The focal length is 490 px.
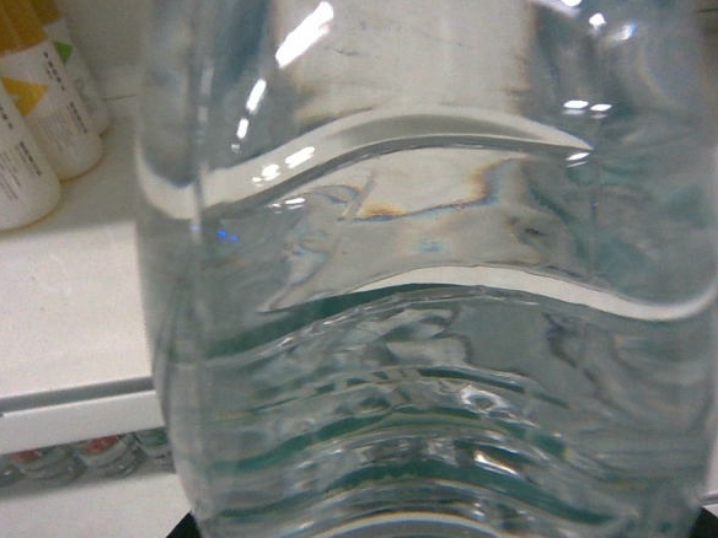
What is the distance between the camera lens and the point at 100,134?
1.496 feet

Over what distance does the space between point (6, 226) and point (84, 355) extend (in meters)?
0.170

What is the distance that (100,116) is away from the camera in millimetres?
450

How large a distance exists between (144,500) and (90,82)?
40.8 cm

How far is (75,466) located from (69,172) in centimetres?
30.9

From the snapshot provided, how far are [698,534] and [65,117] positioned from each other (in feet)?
1.518

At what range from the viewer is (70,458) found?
0.502 m

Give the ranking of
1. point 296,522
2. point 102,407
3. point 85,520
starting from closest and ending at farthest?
1. point 296,522
2. point 102,407
3. point 85,520

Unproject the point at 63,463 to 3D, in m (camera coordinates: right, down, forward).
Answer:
(-0.301, 0.199, 0.496)

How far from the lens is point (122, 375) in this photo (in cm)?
24.8

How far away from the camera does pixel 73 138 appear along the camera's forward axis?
0.404 meters

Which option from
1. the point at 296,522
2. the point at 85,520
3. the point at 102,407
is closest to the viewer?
the point at 296,522

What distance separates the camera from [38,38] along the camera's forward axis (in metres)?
0.370

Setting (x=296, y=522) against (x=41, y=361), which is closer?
(x=296, y=522)

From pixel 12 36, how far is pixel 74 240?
156 mm

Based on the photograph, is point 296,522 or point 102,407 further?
point 102,407

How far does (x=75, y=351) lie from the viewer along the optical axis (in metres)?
0.266

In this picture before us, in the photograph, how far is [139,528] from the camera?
47.6 centimetres

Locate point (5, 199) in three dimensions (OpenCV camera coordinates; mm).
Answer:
(-251, -49, 348)

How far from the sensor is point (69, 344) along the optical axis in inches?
10.65

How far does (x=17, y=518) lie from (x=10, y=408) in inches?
13.83

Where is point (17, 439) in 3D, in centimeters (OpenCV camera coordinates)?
(-17.8, 8.9, 25.5)
